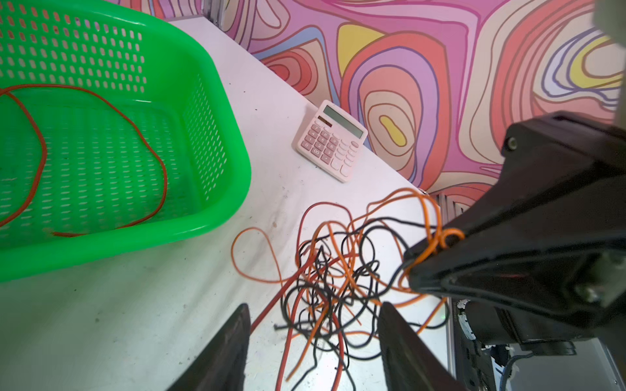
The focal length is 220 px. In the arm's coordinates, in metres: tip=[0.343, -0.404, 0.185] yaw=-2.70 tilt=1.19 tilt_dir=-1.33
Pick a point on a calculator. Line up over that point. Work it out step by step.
Calculator: pixel (329, 143)
Where the gripper would land: (233, 353)
Error right in the image ≈ 0.110 m
Error up in the image ≈ 0.323 m
Image right, in the arm's axes = (cos(yaw), sin(yaw)) = (cos(-2.70), sin(-2.70)) = (-0.904, -0.427)
Image up, in the arm's axes = (-sin(yaw), cos(yaw)) = (0.427, -0.904)
Move = error right * image right + error up * image up = 0.110 * (-0.904, -0.427) + 0.323 * (0.427, -0.904) = (0.038, -0.339) m
Target = tip + move = (0.343, -0.404) + (0.038, -0.339) = (0.381, -0.743) m
Length of the move = sqrt(0.038^2 + (-0.339)^2) = 0.341 m
Lined up already (within 0.02 m)? 0.341 >= 0.02, so no
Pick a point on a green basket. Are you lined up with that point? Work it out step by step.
Green basket: pixel (94, 45)
Where the gripper would land: (233, 353)
Error right in the image ≈ -0.222 m
Error up in the image ≈ 0.256 m
Image right, in the arm's axes = (cos(yaw), sin(yaw)) = (cos(-2.70), sin(-2.70)) = (-0.904, -0.427)
Image up, in the arm's axes = (-sin(yaw), cos(yaw)) = (0.427, -0.904)
Move = error right * image right + error up * image up = -0.222 * (-0.904, -0.427) + 0.256 * (0.427, -0.904) = (0.310, -0.137) m
Target = tip + move = (0.343, -0.404) + (0.310, -0.137) = (0.653, -0.541) m
Length of the move = sqrt(0.310^2 + (-0.137)^2) = 0.339 m
Lined up (within 0.02 m)? 0.339 >= 0.02, so no
